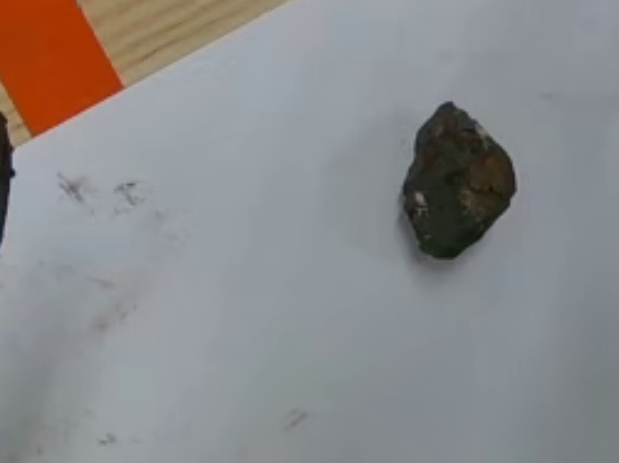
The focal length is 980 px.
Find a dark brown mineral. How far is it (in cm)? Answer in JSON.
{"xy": [459, 186], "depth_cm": 17.9}
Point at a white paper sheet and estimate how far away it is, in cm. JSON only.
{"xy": [233, 461], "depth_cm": 19.6}
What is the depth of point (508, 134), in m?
0.200
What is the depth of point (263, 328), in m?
0.196
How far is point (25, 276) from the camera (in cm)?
18.9
